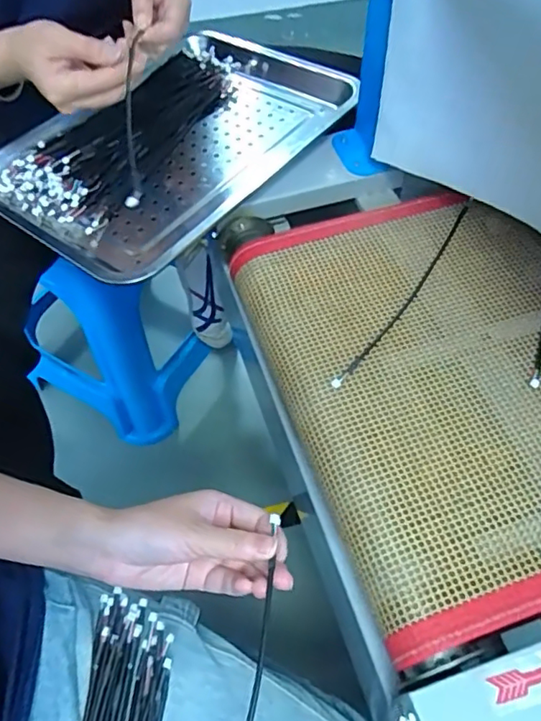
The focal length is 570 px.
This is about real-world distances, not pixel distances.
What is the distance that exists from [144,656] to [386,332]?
32.7 cm

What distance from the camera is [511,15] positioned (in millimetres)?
390

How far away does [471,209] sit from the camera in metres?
0.59

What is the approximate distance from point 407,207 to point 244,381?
64.2 cm

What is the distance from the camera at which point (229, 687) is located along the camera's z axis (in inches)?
17.64

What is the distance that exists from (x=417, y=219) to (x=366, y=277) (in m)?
0.10

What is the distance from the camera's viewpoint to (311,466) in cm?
47.6

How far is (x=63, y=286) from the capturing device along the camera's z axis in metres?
0.89

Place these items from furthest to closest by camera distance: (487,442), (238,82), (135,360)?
(135,360) → (238,82) → (487,442)

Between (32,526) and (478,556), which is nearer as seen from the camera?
(32,526)

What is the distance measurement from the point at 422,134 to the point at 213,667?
504 millimetres

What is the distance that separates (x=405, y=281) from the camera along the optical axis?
1.794 feet

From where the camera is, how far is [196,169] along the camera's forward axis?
0.63 m

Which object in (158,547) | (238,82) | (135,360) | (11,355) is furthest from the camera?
(135,360)

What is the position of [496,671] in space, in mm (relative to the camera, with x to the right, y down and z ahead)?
(138, 189, 348)

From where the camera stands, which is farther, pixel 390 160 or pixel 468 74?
pixel 390 160

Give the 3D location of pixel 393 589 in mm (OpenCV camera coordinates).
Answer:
(85, 159, 395)

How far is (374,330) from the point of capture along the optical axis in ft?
1.68

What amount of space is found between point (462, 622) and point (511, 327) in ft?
0.85

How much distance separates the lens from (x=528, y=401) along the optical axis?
18.41 inches

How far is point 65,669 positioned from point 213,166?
1.653 ft

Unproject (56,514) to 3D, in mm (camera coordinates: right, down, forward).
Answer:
(-138, 99, 367)

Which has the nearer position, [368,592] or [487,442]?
[368,592]
